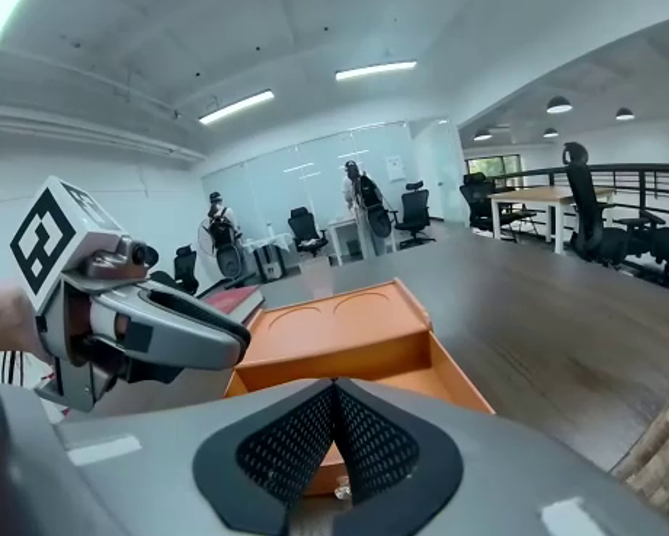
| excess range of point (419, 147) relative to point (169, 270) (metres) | 0.99 |
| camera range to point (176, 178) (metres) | 3.65 |
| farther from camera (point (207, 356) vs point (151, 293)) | point (151, 293) |
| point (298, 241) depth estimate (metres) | 3.97 |
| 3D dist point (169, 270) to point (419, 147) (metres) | 5.30 |
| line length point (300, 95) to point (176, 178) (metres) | 2.87 |
